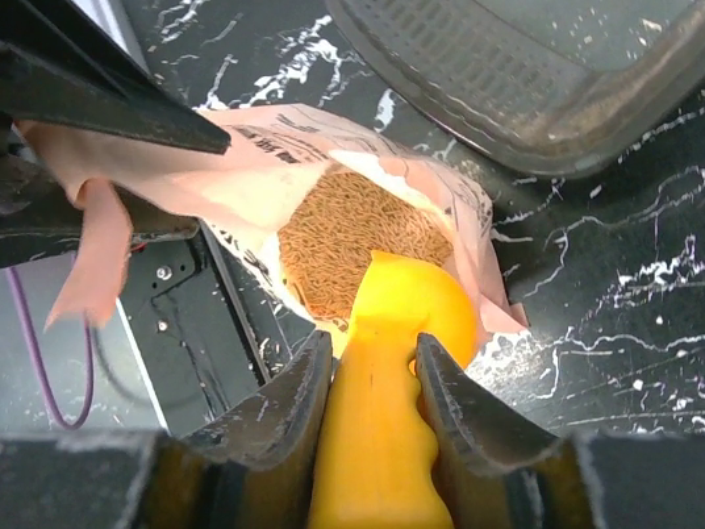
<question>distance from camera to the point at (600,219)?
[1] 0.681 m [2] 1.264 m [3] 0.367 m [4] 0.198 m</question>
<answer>3</answer>
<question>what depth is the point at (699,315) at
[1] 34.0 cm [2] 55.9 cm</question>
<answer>1</answer>
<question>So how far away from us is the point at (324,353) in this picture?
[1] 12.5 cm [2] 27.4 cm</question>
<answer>1</answer>
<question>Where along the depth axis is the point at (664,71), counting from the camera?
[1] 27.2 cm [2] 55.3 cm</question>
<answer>1</answer>
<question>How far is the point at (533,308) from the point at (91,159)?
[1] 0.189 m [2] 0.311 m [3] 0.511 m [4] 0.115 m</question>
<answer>2</answer>
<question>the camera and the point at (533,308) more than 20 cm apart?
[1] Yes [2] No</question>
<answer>1</answer>
